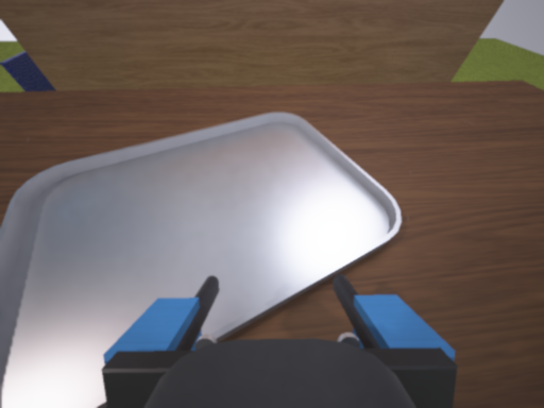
Give me the depth of the tray located at column 168, row 239. Use a full sentence.
Answer: Seen from the camera, the tray located at column 168, row 239 lies at a depth of 6.8 inches.
Estimate depth: the point at column 189, row 181. Use a full sentence.
Answer: The point at column 189, row 181 has a depth from the camera of 8.5 inches.
What's the depth of the point at column 462, row 298 in this frame? Use a full sentence.
Answer: The depth at the point at column 462, row 298 is 5.9 inches.
Can you see whether the point at column 40, row 0 or the point at column 273, row 219 is farther from the camera? Use a full sentence.
Answer: Of the point at column 40, row 0 and the point at column 273, row 219, the camera is farther from the point at column 40, row 0.
How far is it from the point at column 273, row 219 over to the point at column 28, row 250? Use a full sentence.
Answer: The point at column 28, row 250 lies at a distance from the point at column 273, row 219 of about 8.1 inches.
